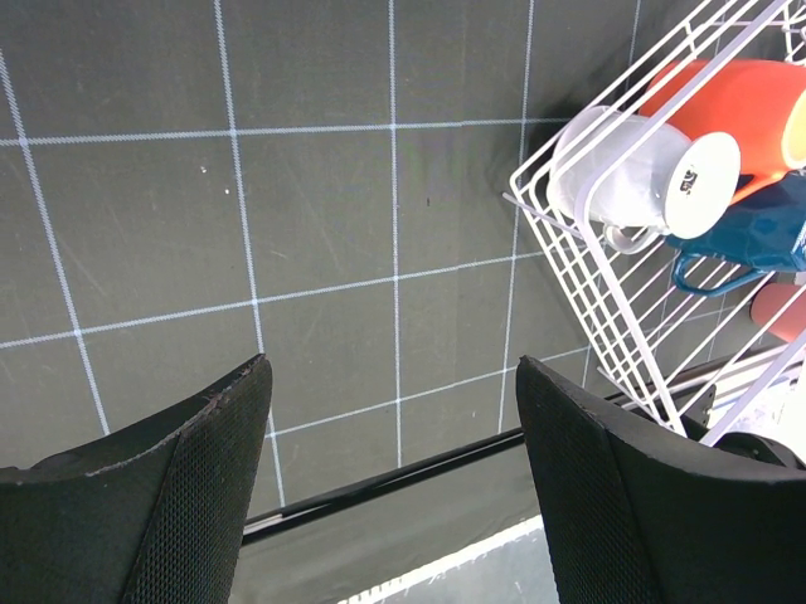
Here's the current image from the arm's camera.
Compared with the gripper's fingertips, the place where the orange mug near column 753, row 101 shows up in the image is higher.
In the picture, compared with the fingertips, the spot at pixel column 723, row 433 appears lower.
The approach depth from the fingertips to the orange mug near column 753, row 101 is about 22.4 cm.
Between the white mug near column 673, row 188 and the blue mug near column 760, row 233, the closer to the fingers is the white mug.
